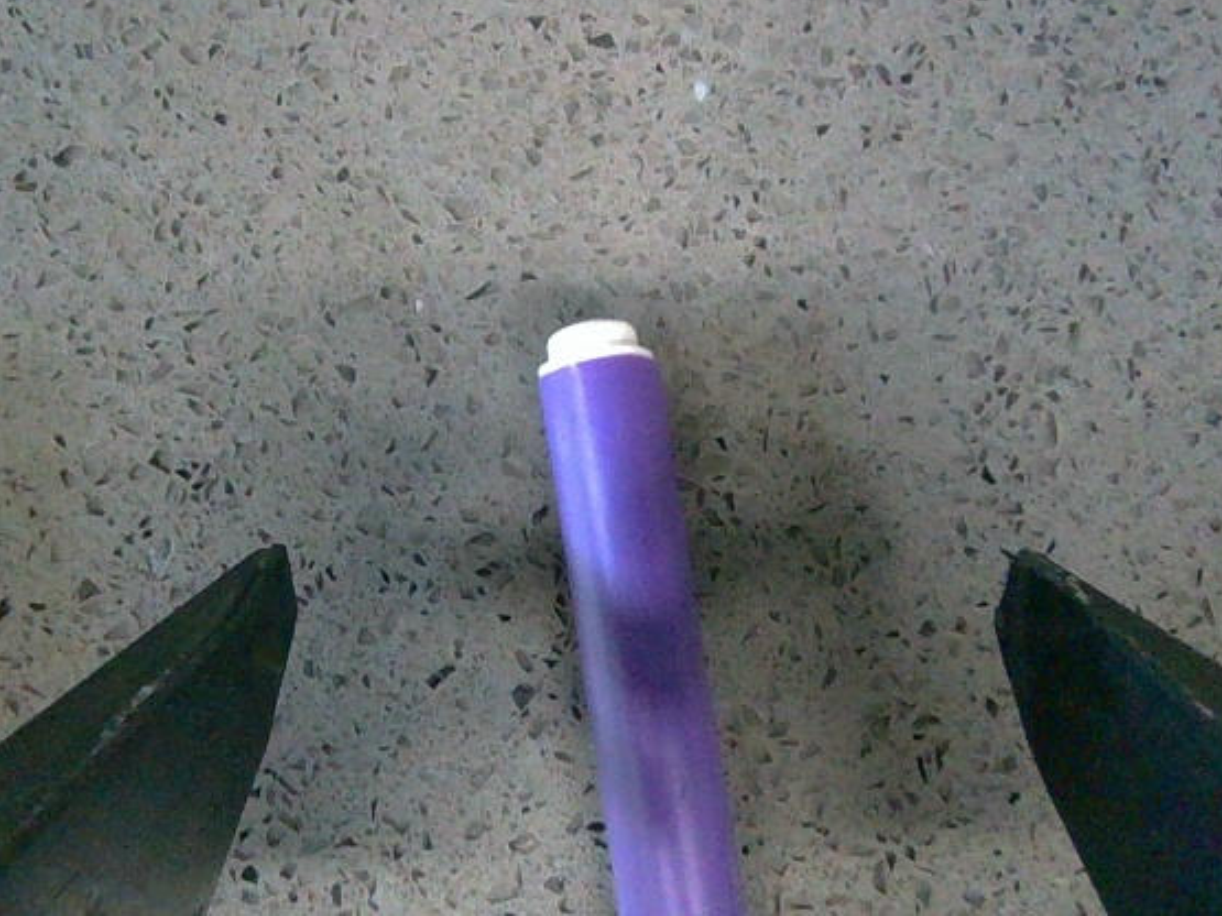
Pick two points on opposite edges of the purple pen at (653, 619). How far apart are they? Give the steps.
True size: about 1.5 cm
Edges: (580, 630), (697, 613)
Size in pixels = sqrt((697 - 580)^2 + (630 - 613)^2) = 118 px
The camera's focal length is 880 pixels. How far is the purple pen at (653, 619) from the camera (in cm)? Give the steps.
Depth = focal length * true size / size in pixels = 880 * 1.5 / 118 = 11.2 cm
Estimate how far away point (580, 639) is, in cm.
11.1
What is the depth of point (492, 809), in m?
0.11
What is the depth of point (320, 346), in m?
0.12
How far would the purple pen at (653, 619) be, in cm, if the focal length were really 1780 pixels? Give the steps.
Depth = focal length * true size / size in pixels = 1780 * 1.5 / 118 = 22.6 cm
